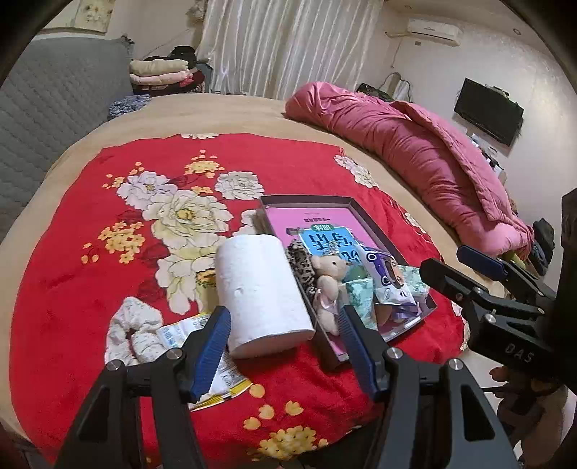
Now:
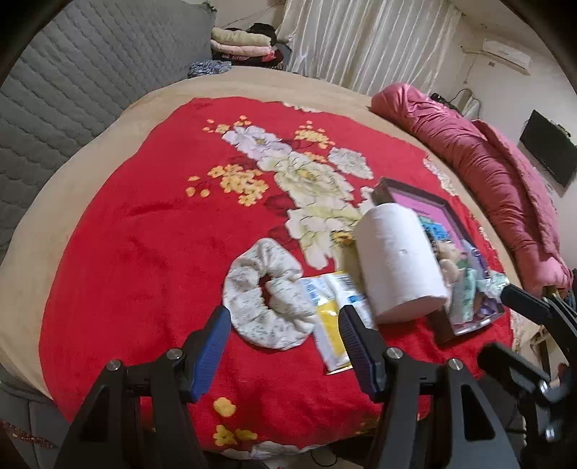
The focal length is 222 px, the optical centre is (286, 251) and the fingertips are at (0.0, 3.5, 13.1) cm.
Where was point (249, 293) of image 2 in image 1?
[119, 346]
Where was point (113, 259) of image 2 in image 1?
[38, 330]
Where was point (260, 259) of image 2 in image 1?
[123, 317]
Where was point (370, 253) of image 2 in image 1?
[220, 293]
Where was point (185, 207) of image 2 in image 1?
[82, 274]
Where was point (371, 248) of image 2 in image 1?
[219, 288]
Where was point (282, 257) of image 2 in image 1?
[139, 313]
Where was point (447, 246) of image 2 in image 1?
[327, 261]
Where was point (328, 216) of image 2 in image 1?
[197, 256]
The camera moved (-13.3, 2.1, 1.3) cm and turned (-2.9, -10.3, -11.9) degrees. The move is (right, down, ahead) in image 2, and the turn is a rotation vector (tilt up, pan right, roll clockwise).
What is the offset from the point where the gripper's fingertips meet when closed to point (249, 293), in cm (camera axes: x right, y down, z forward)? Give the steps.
Same point in image 1: (119, 346)
Lens distortion: too large to triangulate
Depth by eye ≈ 19.9 cm
Right of the camera = (x - centre x) * depth / focal length = (249 - 286) * 19.9 / 222 = -3.3 cm
Down from the camera = (y - centre y) * depth / focal length = (293 - 251) * 19.9 / 222 = 3.8 cm
Offset = (right, down, depth) - fingertips = (-3.3, 3.8, 19.9) - (0.0, 3.5, 13.1) = (-3.3, 0.3, 6.8) cm
Between the fingers? no
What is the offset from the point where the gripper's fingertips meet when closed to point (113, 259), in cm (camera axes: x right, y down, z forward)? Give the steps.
Same point in image 1: (38, 330)
Lens distortion: too large to triangulate
Depth by eye ≈ 18.6 cm
Right of the camera ≈ -18.7 cm
Down from the camera ≈ 0.9 cm
Offset = (right, down, depth) - fingertips = (-18.7, 0.9, 18.6) - (0.0, 3.5, 13.1) = (-18.7, -2.6, 5.5) cm
Between the fingers? no
